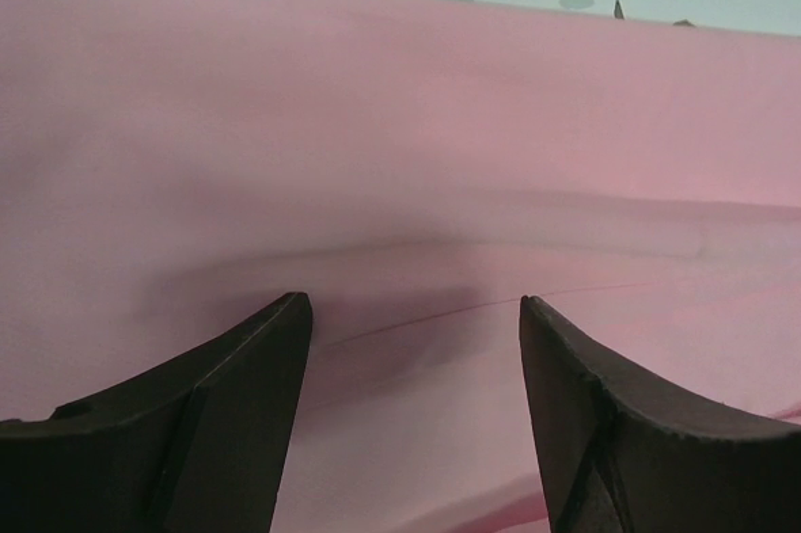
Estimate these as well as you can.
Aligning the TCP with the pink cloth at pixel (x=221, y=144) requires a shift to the left.
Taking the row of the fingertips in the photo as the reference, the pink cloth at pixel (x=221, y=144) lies above it.
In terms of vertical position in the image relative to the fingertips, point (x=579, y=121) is further up.
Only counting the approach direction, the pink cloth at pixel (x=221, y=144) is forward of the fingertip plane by 2.9 cm.
